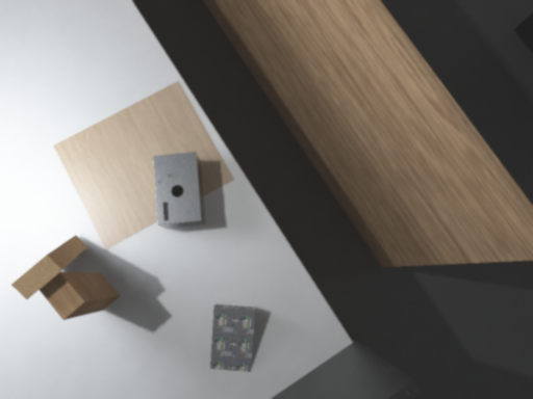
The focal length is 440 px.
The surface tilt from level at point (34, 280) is 18°.
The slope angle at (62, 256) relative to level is 90°.
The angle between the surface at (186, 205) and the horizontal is 0°.
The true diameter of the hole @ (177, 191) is 1.1 inches.
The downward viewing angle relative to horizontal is 80°.
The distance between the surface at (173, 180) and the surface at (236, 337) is 15.0 inches.
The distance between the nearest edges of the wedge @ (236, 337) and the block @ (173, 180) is 7.4 inches.
